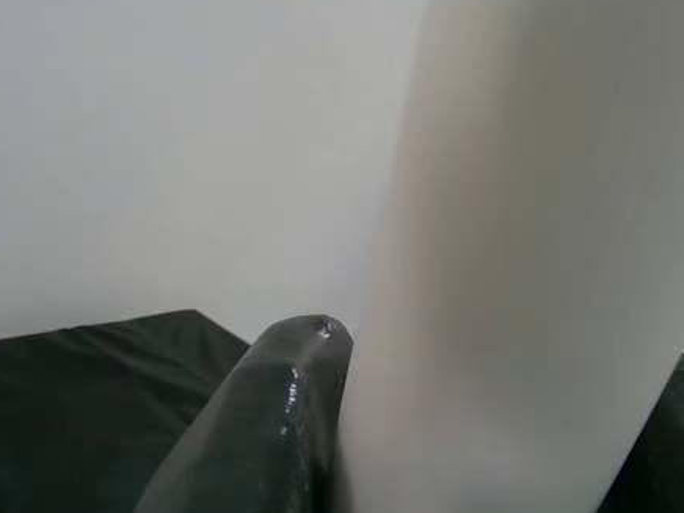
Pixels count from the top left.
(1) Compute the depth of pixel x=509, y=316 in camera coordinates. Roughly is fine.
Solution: 5 cm
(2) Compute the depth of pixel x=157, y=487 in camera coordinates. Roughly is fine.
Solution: 6 cm
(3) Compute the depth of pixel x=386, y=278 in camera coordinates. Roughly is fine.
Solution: 6 cm
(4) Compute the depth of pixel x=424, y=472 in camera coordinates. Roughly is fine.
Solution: 6 cm
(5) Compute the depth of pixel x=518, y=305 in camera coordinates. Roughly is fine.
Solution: 5 cm
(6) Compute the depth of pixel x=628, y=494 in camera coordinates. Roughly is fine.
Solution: 6 cm
